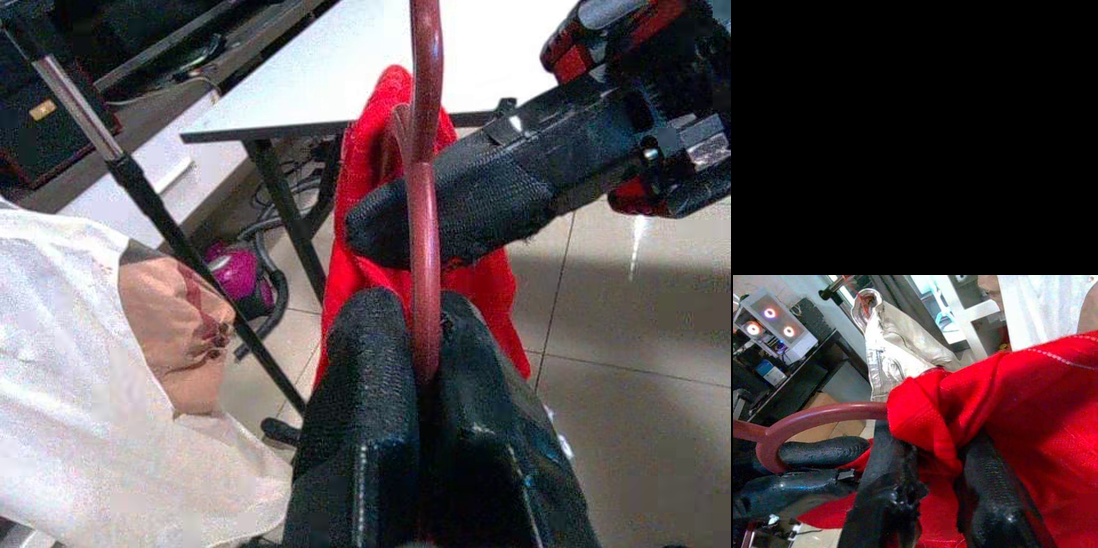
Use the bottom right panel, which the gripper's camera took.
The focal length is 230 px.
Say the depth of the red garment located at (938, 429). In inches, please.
About 2.3in
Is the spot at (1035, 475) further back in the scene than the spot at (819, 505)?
No
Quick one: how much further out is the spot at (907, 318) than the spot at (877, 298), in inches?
About 5.0in
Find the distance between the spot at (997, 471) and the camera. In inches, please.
About 2.3in
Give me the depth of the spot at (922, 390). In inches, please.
About 2.4in
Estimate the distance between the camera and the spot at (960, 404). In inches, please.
About 2.5in
